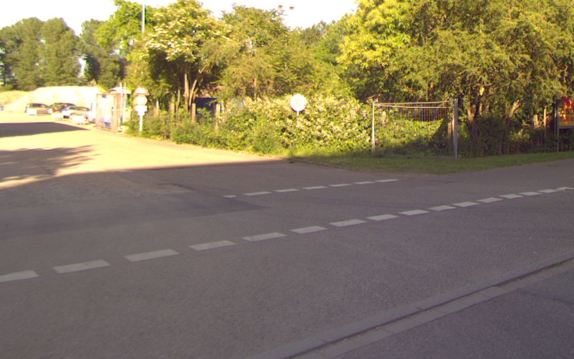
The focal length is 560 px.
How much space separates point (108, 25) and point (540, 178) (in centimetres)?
3112

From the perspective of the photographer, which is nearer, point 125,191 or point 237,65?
point 125,191

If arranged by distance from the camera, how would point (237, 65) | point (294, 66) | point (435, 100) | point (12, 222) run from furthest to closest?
point (294, 66), point (237, 65), point (435, 100), point (12, 222)

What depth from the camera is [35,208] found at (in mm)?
8914

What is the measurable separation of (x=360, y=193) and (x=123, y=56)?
30610 mm

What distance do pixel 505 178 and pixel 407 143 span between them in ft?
26.6

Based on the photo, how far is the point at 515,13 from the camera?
20051 millimetres

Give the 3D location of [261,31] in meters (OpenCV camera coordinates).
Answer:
(-1.31, -7.41, 29.16)

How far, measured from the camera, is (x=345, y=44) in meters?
22.3

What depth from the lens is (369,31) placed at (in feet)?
73.8

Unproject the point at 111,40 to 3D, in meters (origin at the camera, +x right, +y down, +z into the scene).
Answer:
(-11.60, -8.95, 38.15)

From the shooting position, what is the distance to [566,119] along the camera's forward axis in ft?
84.9

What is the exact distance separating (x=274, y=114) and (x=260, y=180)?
9.85m

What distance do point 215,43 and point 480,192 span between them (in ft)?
57.1

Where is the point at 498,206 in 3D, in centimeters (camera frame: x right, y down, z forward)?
(343, 43, 896)

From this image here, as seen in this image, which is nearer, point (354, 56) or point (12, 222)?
point (12, 222)

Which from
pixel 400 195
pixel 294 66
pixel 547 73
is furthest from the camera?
pixel 294 66

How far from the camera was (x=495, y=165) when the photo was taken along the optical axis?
603 inches

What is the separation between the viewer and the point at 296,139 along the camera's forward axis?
67.1ft

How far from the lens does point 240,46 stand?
98.1 feet

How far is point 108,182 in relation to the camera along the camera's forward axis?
12.2 m

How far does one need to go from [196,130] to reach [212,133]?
199 cm

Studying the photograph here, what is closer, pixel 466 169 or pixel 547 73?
pixel 466 169
